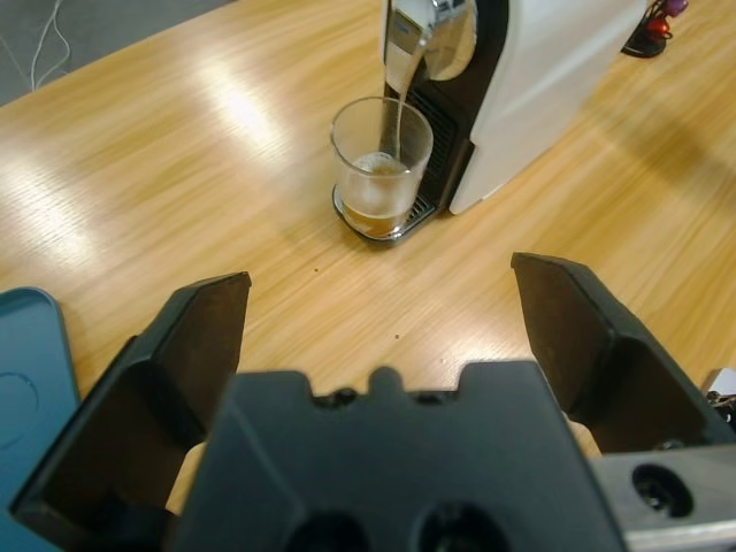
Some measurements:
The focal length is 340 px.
I'm checking: the surface at (598, 99) further than 35 inches from the camera? Yes or no?
no
Verify: the surface at (261, 20) has smaller depth from the camera than the surface at (301, 322). Yes or no?
no
which is nearer, the surface at (469, 173) or the surface at (407, 83)
the surface at (407, 83)
